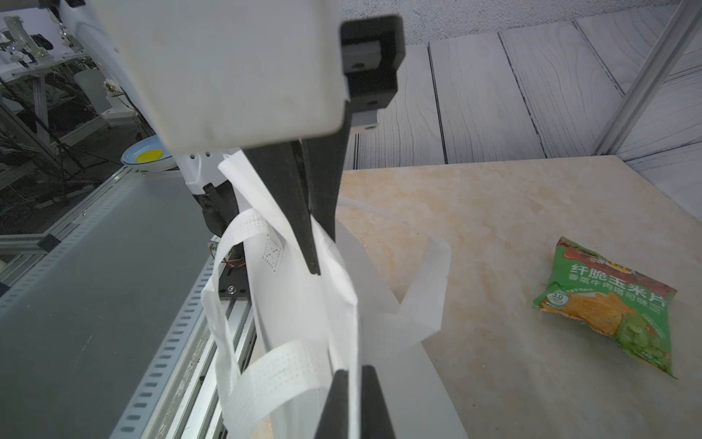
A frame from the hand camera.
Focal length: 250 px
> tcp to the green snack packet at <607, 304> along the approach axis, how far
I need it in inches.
It's 6.4 inches.
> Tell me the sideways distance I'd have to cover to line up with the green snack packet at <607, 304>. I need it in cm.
30.1 centimeters to the right, more or less.
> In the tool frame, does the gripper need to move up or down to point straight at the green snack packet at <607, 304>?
Go down.
